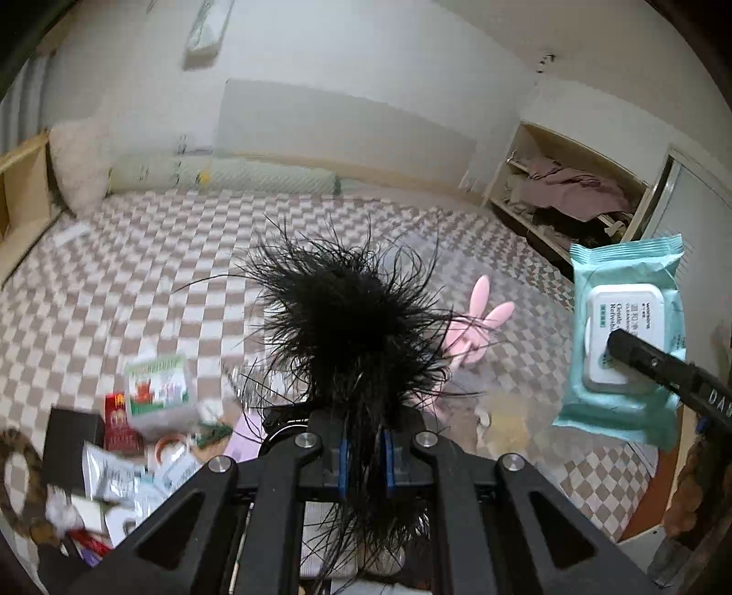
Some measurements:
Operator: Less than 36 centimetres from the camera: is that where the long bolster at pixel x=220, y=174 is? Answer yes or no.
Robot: no
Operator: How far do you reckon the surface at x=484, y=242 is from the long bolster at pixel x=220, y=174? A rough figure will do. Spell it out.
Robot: one hundred two centimetres
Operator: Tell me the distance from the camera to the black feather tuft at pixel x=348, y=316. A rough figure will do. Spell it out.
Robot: ten centimetres
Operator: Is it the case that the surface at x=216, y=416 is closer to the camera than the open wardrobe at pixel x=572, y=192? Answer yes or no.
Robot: yes
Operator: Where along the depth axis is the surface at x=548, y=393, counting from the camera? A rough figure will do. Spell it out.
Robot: fifty-one centimetres
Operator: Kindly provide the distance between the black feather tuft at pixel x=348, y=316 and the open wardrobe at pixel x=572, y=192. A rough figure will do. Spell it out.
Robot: one hundred thirty-seven centimetres
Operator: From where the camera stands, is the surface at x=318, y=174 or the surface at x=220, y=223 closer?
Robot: the surface at x=220, y=223
